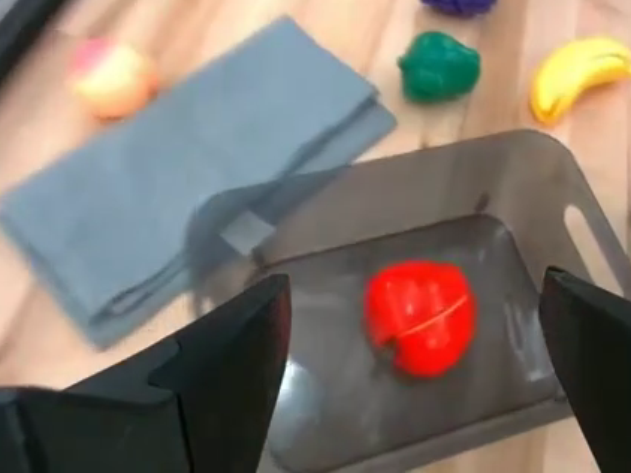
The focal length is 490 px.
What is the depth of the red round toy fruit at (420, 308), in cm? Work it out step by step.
Actual span: about 5.5 cm
Edges: (420, 262), (420, 374)
Span in pixels = 374 - 262 = 112 px
Depth = focal length * actual span / span in pixels = 490 * 5.5 / 112 = 24.1 cm
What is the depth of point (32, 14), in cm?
35.5
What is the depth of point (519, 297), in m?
0.297
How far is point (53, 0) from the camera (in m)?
0.370
